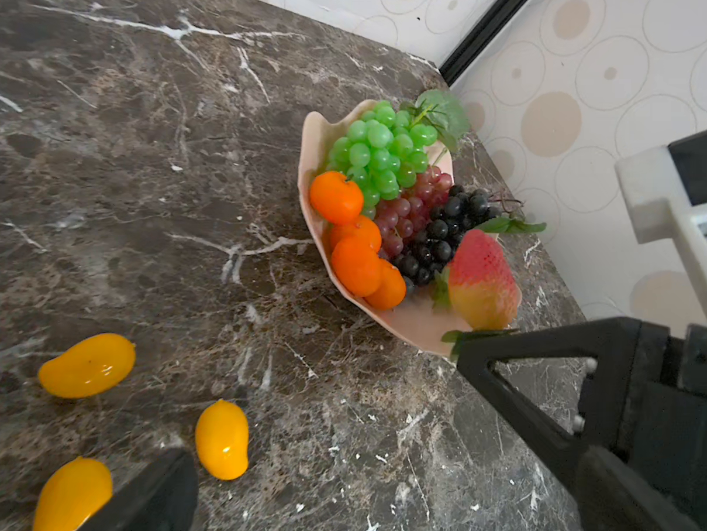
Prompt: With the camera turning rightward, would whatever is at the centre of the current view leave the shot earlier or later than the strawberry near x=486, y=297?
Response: earlier

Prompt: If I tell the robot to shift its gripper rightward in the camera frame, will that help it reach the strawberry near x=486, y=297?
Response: yes

